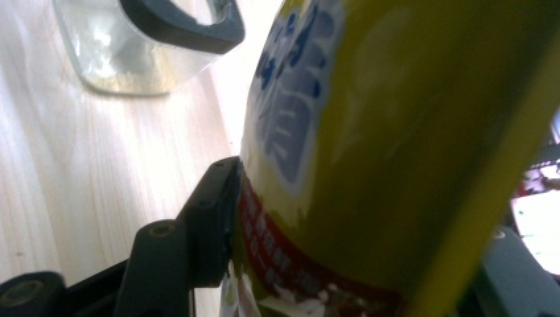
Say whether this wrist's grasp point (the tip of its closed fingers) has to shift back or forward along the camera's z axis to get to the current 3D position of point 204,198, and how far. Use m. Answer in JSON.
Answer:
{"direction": "back", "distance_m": 0.027}

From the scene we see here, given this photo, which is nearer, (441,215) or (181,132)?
(441,215)

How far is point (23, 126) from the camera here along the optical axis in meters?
0.145

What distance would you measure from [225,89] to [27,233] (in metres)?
0.189

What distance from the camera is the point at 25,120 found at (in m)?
0.147

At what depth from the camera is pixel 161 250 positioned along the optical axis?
0.216 ft

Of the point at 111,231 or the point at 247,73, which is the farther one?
the point at 247,73

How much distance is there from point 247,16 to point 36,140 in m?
0.273

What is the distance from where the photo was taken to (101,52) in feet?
0.616

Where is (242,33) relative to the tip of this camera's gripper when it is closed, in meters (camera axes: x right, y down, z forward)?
(-0.032, -0.084, 0.065)

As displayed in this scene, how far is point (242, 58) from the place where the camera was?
317 mm

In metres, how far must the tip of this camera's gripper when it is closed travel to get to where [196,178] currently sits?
0.134

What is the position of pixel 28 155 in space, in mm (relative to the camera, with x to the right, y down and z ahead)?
(-127, -2, 144)

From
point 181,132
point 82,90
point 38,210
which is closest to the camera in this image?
point 38,210

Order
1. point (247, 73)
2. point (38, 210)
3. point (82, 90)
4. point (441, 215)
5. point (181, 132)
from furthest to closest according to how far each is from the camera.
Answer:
point (247, 73), point (181, 132), point (82, 90), point (38, 210), point (441, 215)

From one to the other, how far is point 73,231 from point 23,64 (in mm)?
93

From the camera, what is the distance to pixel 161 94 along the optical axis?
0.715 ft

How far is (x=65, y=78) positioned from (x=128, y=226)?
9.5 centimetres

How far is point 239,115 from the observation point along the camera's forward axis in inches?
11.28

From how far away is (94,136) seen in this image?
0.561ft

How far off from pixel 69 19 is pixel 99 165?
0.094 meters

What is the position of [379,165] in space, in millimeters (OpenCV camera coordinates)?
(17, 1, 50)

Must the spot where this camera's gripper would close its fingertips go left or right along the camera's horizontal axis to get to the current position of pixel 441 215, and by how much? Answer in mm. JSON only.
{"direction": "right", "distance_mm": 19}

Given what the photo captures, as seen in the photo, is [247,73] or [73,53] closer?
[73,53]

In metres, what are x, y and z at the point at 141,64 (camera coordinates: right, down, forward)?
(-0.088, -0.060, 0.183)

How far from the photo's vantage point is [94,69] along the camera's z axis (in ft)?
0.594
